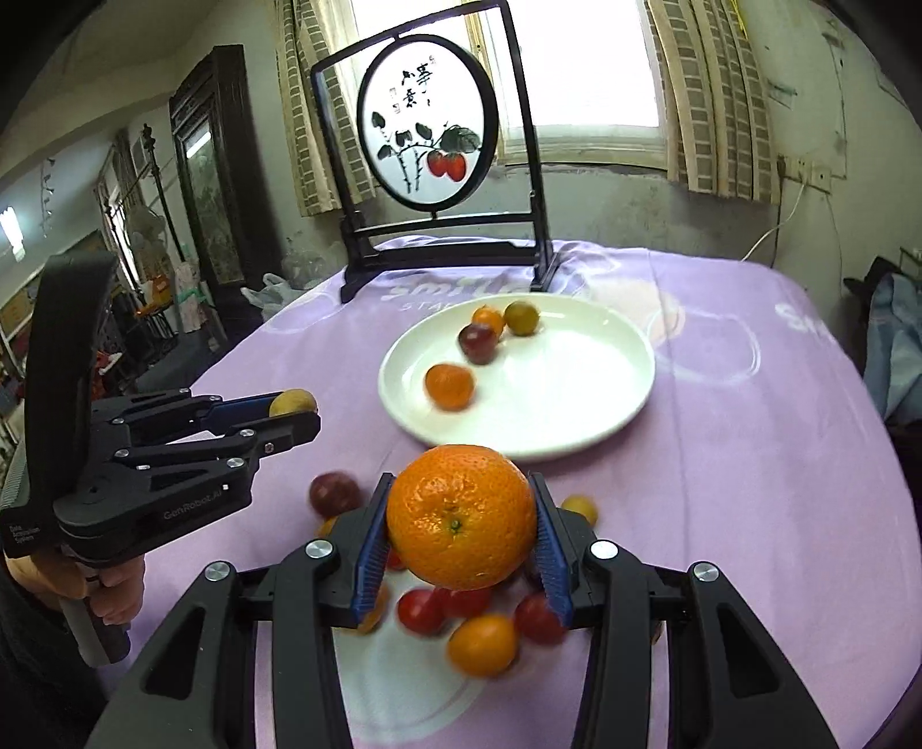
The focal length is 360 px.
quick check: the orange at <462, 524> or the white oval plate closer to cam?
orange
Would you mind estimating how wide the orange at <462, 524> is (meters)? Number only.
0.042
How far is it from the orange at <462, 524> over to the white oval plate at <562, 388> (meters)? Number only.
0.250
